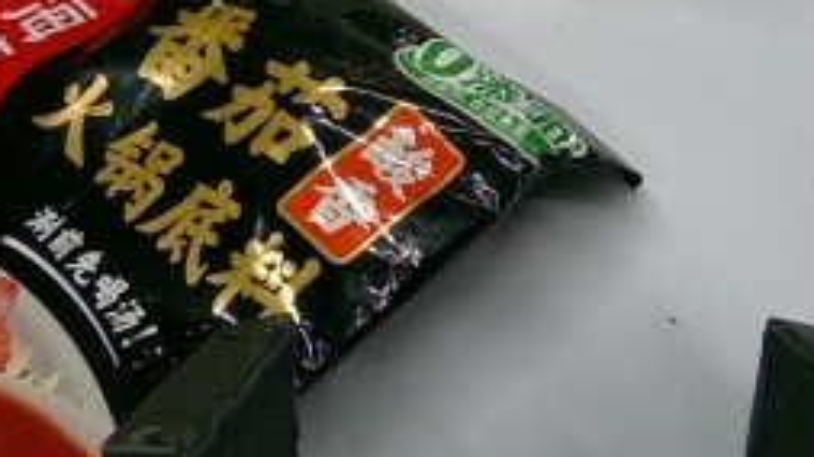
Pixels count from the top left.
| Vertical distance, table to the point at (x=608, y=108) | 0.00 m |
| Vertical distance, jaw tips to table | 0.03 m |
